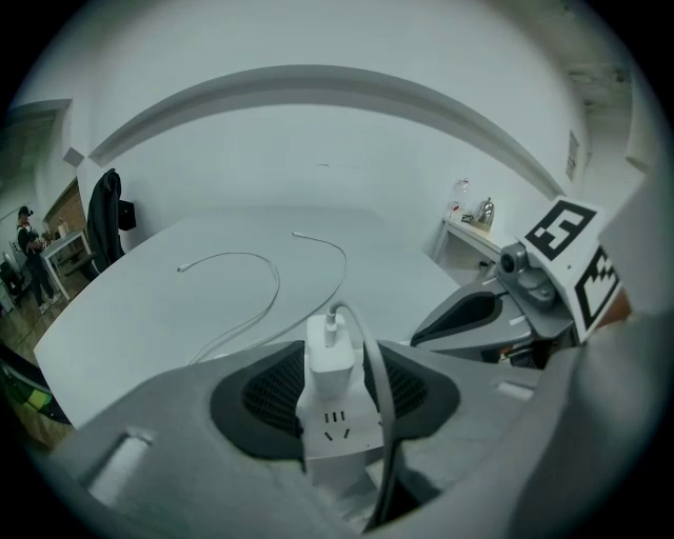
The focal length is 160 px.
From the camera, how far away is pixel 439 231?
1059mm

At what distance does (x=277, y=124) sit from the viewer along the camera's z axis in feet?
2.28

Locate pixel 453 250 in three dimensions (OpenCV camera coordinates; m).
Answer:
(0.978, -0.141, 1.146)

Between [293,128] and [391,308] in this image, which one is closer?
[391,308]

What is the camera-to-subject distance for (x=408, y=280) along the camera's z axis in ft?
1.04

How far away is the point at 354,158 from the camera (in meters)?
0.82

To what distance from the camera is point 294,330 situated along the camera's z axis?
199 millimetres

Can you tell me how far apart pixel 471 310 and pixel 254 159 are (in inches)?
45.16

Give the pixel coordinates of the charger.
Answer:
(329,348)

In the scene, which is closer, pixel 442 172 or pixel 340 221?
pixel 340 221

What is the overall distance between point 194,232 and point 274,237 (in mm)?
360

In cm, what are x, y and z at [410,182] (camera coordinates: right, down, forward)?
(47.0, -53.7, 88.6)

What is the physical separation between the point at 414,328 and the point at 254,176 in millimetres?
1100

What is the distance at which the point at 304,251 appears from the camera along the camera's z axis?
397 millimetres

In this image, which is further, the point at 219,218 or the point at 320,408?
the point at 219,218

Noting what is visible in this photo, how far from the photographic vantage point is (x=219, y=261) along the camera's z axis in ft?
1.07

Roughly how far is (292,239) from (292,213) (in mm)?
341

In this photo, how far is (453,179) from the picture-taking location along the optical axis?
0.86m
